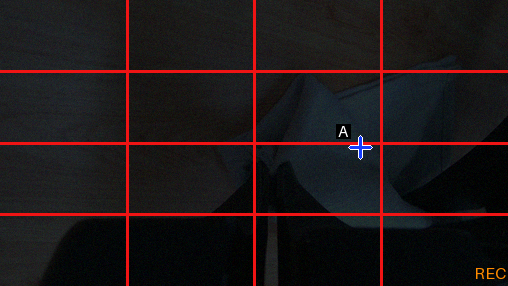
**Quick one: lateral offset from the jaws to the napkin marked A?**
I'd say 0.056 metres to the right.

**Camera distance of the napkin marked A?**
Approximately 0.184 metres.

